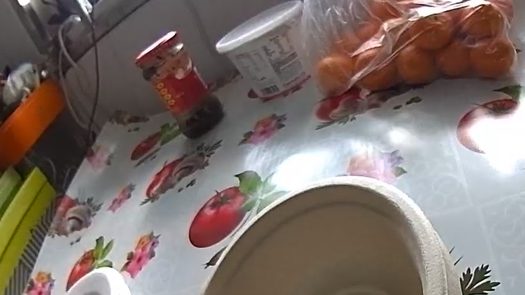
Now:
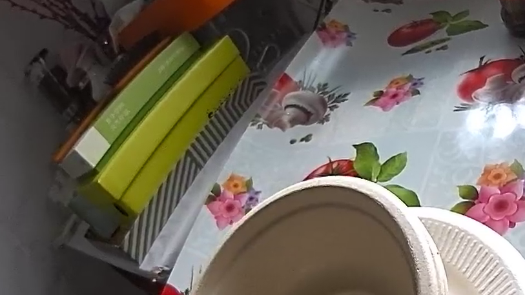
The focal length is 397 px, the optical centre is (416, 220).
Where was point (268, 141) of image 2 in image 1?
[58, 245]
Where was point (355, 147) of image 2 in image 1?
[96, 240]
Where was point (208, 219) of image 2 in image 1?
out of view
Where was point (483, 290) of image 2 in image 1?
out of view
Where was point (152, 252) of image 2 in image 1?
out of view
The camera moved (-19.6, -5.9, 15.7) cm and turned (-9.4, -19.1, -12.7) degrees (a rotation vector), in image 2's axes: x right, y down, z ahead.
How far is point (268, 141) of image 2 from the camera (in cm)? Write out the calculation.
In image 1: (58, 245)
Lens distortion: too large to triangulate
Estimated depth ≈ 37.3 cm
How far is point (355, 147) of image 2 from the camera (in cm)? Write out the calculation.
In image 1: (96, 240)
Lens distortion: too large to triangulate
Estimated depth ≈ 32.3 cm
